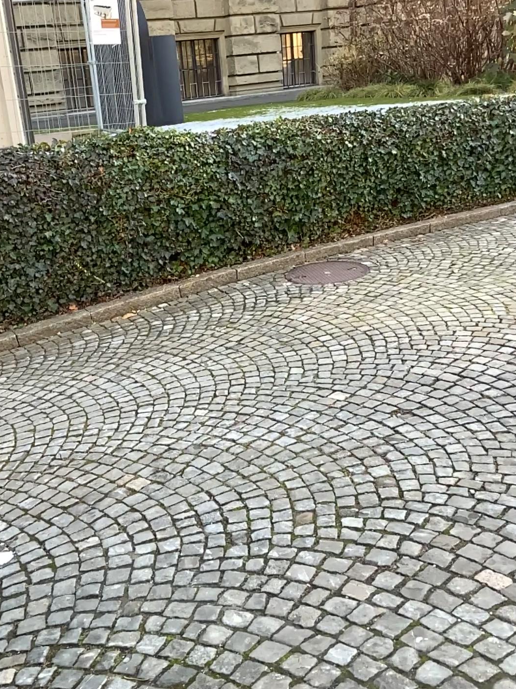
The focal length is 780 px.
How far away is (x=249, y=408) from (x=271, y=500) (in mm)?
1103

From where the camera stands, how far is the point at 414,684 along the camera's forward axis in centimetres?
224

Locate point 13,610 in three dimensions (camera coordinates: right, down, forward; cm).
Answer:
(-89, 97, 286)

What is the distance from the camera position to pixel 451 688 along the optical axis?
2216 mm

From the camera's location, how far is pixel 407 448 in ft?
12.3

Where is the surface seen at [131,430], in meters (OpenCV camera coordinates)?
(-0.71, 0.49, 4.39)

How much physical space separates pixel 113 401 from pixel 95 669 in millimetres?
2511

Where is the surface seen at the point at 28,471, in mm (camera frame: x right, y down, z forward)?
(-1199, 663, 4060)

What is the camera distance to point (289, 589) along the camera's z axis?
275 centimetres

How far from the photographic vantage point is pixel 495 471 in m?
3.45

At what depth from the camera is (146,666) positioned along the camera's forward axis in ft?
7.99

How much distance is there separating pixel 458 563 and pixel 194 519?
112 centimetres

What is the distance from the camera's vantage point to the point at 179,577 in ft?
9.57

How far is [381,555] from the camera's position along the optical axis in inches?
114

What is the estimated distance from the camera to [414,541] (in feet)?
9.72
